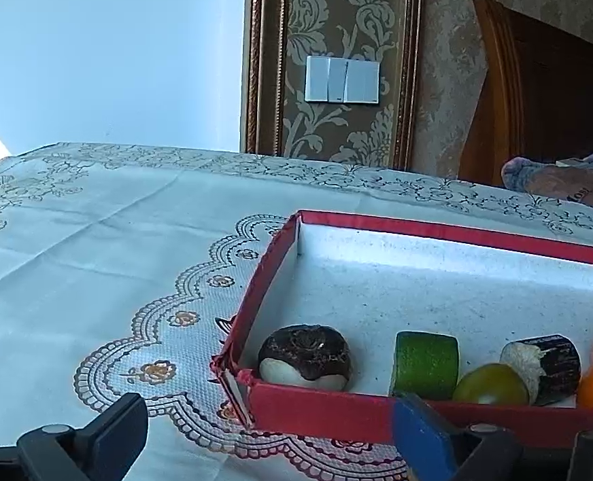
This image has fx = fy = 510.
The distance between the lens and the green-yellow fruit at (491, 385) is 20.0 centimetres.
The scene depth at the dark mangosteen at (307, 354) is 22.1 centimetres.
Of the red-rimmed white tray at (473, 414) and the floral tablecloth at (5, 270), the more distant from the viewpoint is the floral tablecloth.
Pixel (443, 12) has a depth from the camera of 112.1 centimetres.
Taking depth into account, pixel (557, 187) and pixel (159, 363) are 107.1 centimetres apart.
In this image, the depth of the green chunk at (426, 365) is roughly 21.5 centimetres.
Measured from the camera, pixel (557, 187) is 105.8 centimetres away.
